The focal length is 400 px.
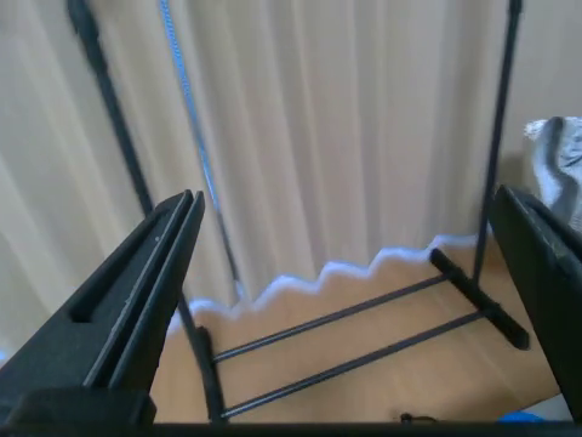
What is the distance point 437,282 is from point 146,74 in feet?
3.016

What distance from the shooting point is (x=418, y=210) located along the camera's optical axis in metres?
1.165

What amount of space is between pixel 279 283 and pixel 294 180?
362mm

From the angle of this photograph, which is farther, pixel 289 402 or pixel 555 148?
pixel 289 402

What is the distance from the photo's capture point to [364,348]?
990mm

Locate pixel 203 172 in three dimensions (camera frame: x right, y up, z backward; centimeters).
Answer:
(-20.2, 10.7, -93.3)

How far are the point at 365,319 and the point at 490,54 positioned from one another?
2.476 feet

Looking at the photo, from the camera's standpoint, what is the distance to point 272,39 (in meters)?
0.818

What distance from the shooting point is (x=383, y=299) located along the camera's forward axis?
1.107m

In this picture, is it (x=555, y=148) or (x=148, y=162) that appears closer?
(x=555, y=148)

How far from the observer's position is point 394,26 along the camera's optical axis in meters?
0.906

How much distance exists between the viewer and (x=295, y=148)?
96.7 centimetres

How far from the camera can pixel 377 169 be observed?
1.088 meters

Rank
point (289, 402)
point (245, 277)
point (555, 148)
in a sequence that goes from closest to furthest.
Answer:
point (555, 148) < point (289, 402) < point (245, 277)

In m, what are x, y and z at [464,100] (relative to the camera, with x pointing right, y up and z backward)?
(0.458, 0.313, -1.014)

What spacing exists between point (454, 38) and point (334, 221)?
0.560 metres

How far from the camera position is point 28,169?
86.0cm

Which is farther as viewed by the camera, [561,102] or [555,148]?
[561,102]

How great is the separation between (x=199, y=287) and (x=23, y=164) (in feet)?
1.709

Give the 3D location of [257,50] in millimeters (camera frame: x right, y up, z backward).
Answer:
(-69, 355, -840)

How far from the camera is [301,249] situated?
113.3 cm

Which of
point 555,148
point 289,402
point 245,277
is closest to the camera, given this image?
point 555,148

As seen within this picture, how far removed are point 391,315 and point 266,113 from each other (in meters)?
0.618
